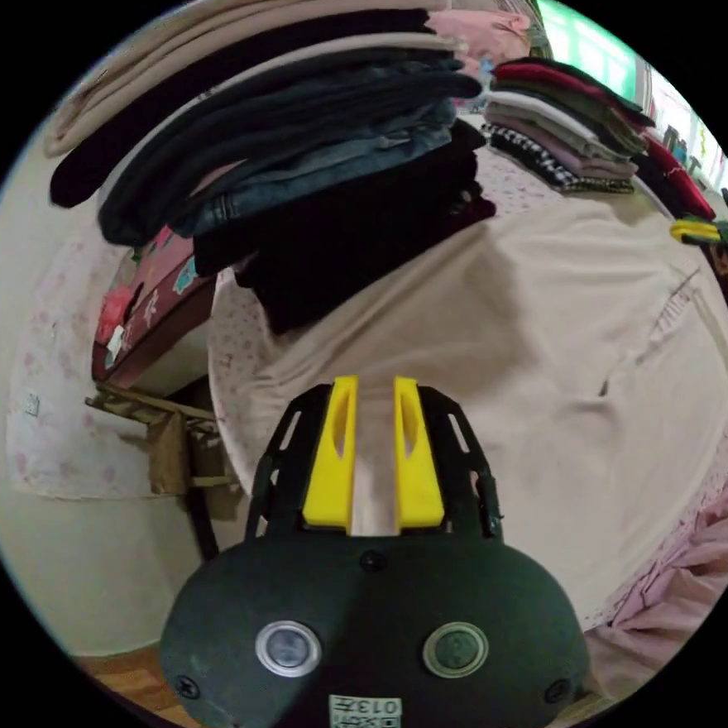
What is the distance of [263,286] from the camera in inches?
11.03

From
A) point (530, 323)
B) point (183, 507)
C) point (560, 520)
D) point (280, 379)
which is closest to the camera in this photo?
point (560, 520)

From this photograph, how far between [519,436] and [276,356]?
1.177 feet

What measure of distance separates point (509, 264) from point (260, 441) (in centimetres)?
46.7

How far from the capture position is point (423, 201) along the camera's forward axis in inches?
10.69

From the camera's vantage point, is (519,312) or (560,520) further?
(519,312)

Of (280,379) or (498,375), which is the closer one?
(498,375)

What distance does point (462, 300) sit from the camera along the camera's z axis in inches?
11.91

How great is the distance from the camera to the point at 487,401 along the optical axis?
0.252 m

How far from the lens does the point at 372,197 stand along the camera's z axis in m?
0.240

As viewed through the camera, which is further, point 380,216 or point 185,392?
point 185,392

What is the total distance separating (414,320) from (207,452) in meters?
1.744

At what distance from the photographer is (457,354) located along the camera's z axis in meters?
0.281

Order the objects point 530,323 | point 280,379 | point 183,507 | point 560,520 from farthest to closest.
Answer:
point 183,507, point 280,379, point 530,323, point 560,520

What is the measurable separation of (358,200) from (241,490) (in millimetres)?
1610

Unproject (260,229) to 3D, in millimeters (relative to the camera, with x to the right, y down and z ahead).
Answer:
(-111, -144, 214)

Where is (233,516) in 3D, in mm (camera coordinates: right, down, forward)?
(-883, 987, 1201)

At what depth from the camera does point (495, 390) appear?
25.4 centimetres

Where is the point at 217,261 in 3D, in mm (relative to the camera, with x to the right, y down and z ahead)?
(-160, -113, 214)

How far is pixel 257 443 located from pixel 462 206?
1.589 feet

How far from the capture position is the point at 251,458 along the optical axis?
315 millimetres

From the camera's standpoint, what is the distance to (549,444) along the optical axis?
21.2 cm

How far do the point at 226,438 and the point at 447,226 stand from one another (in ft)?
1.619
